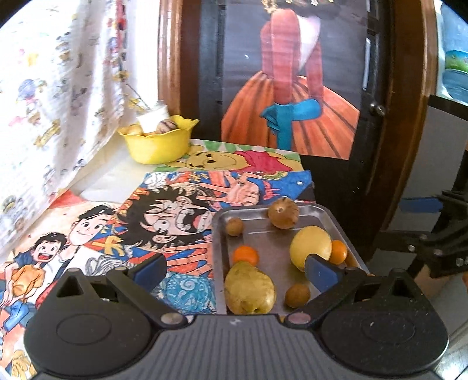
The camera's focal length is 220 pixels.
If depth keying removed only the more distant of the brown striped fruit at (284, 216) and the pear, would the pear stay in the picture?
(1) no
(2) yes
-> 2
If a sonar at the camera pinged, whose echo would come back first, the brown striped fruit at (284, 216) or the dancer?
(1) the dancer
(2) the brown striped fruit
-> 2
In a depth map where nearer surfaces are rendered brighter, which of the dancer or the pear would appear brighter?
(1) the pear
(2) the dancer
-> 1
